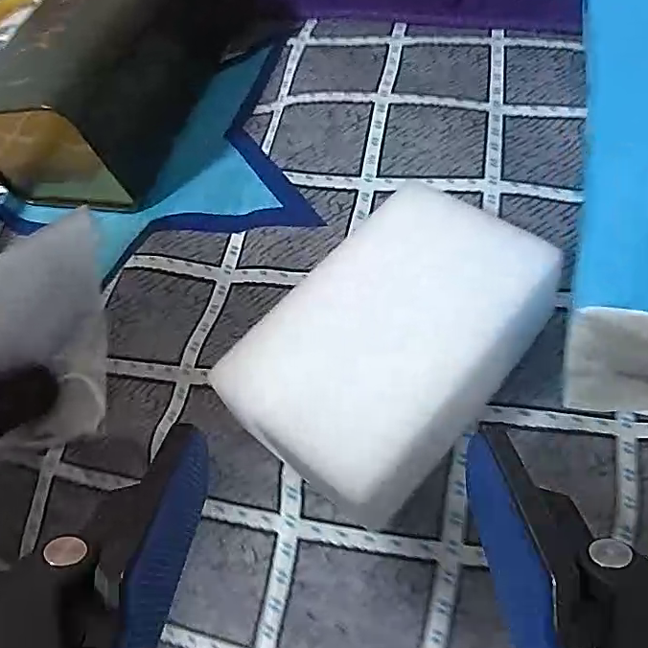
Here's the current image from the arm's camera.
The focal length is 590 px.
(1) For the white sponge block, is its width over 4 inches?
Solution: no
